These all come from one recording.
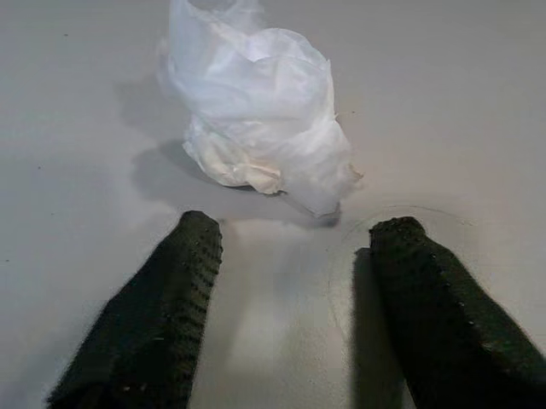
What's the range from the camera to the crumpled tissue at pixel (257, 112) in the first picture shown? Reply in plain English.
Depth: 0.092m.
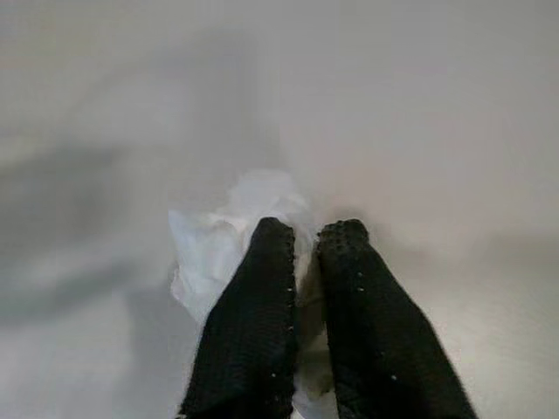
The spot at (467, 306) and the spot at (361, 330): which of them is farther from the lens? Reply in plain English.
The more distant is the spot at (467, 306).
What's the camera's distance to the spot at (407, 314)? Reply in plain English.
That's 0.062m.
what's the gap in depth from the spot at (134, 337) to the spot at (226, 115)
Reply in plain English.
Roughly 0.061m farther from the camera.
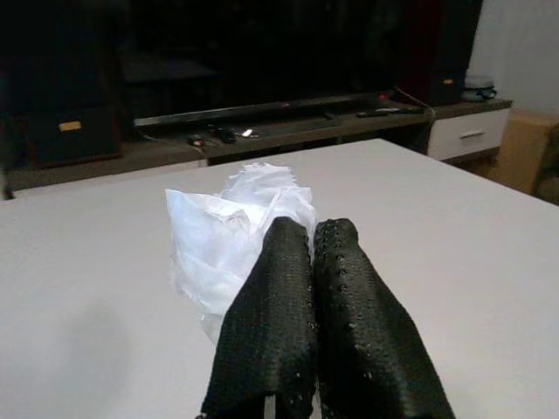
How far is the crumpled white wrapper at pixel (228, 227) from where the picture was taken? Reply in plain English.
Roughly 0.113m.
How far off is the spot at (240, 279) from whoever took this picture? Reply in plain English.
Around 0.107m.
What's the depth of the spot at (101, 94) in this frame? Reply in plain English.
Roughly 0.883m from the viewpoint.
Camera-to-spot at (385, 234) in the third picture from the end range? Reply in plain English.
The spot at (385, 234) in the third picture from the end sits about 0.095m away.
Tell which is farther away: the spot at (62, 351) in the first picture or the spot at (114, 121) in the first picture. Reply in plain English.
My answer is the spot at (114, 121) in the first picture.
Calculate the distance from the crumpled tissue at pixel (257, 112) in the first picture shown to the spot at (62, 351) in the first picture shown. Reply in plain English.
Around 0.076m.
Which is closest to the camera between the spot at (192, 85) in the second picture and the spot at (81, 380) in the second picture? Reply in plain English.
The spot at (81, 380) in the second picture is nearer.
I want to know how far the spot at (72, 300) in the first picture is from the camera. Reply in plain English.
About 0.090m from the camera.
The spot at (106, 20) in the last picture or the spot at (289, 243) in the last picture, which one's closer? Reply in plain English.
It's the spot at (289, 243) in the last picture.
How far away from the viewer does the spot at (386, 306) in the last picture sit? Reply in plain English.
Its depth is about 0.063m.
